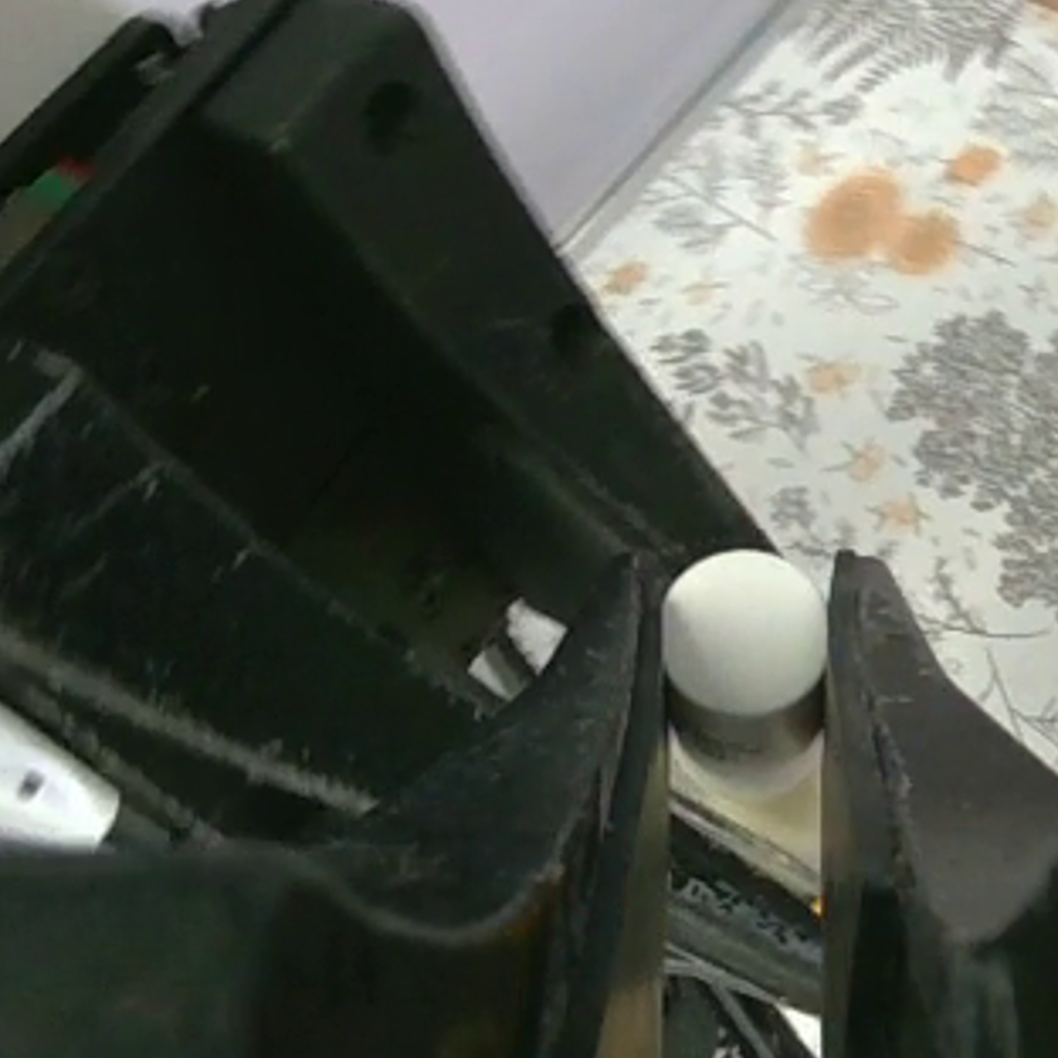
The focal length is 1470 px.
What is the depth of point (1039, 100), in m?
0.599
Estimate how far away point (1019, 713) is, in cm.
47.8
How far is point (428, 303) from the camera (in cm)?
15.0
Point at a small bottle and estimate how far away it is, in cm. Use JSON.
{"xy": [744, 612], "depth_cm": 12.9}
